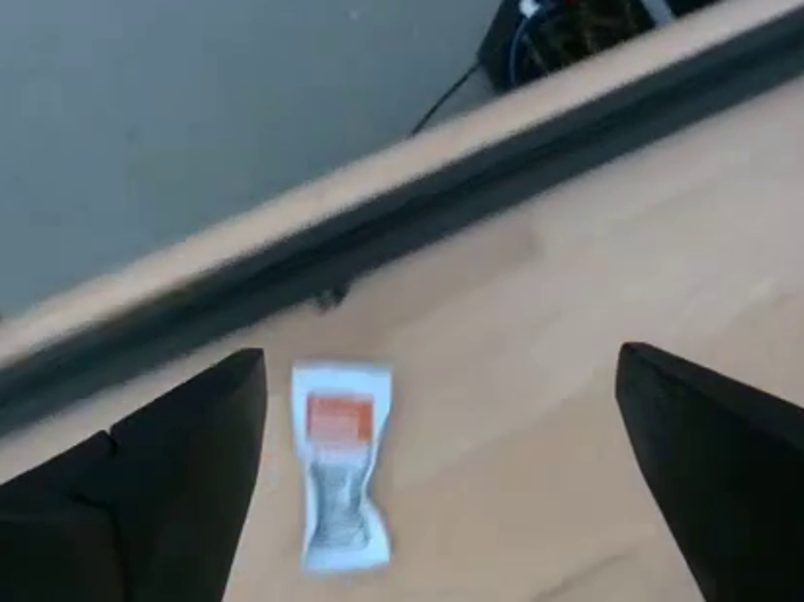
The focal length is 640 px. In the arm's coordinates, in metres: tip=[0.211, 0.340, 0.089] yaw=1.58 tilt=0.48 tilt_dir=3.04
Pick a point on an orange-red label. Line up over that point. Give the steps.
Orange-red label: at (341, 413)
Where the gripper would land: (395, 352)
Offset right in the picture ~ -0.017 m
Offset up in the picture ~ -0.019 m
Picture right, in the arm's axes = (cos(yaw), sin(yaw)) = (cos(1.58), sin(1.58)) = (-0.009, 1.000)
Picture up, in the arm's axes = (-sin(yaw), cos(yaw)) = (-1.000, -0.009)
Move = offset right * picture right + offset up * picture up = -0.017 * (-0.009, 1.000) + (-0.019) * (-1.000, -0.009) = (0.019, -0.017) m
New position = tip + move = (0.211, 0.340) + (0.019, -0.017) = (0.230, 0.323) m
Length of the move = sqrt(0.019**2 + (-0.017)**2) = 0.025 m
Lined up before moving (within 0.02 m)? 0.025 >= 0.02, so no
